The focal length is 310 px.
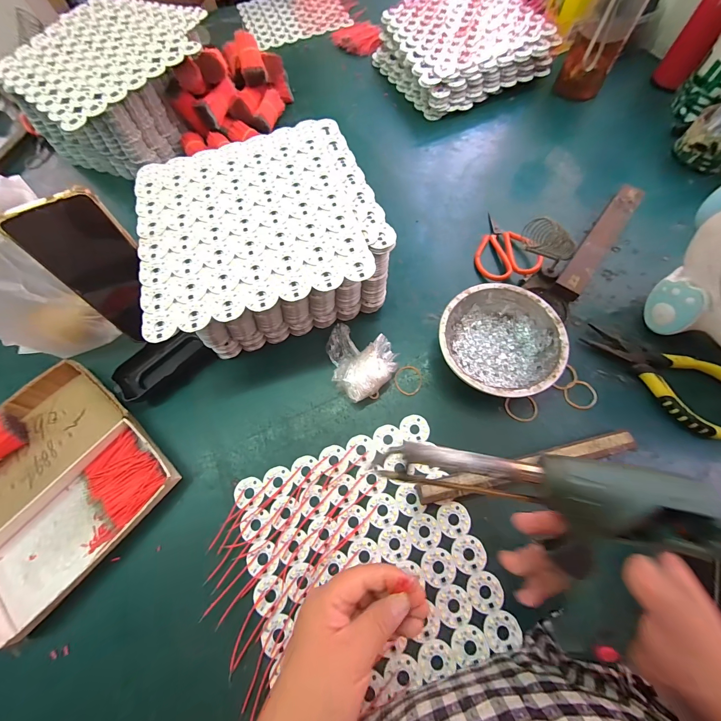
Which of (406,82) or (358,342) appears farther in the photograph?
(406,82)

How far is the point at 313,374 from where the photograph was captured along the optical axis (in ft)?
1.214

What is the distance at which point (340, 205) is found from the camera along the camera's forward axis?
31.6 cm

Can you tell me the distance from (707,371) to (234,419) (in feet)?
1.680

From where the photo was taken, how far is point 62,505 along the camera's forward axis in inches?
12.84

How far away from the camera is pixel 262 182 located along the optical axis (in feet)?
1.090

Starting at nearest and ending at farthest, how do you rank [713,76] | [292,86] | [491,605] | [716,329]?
[491,605] → [716,329] → [713,76] → [292,86]

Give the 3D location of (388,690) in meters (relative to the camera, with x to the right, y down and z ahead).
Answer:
(0.023, 0.272, 0.257)

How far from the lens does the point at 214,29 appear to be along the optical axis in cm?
65.5

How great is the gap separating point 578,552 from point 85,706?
0.419 metres

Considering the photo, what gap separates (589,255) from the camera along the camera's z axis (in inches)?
14.72

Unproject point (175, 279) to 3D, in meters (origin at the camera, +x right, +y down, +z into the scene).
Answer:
(-0.173, -0.076, 0.292)

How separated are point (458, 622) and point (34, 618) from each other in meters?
0.379

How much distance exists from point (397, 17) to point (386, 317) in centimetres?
54.0

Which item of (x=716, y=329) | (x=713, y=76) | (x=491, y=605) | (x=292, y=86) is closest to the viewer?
(x=491, y=605)

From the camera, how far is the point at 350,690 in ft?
0.646

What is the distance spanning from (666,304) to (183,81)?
2.183 feet

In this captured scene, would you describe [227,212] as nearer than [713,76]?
Yes

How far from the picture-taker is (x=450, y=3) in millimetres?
521

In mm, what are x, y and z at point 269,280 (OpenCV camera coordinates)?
(-83, -73, 287)

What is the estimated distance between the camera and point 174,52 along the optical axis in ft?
1.352

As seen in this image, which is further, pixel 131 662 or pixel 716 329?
pixel 716 329

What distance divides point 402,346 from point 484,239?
0.621ft
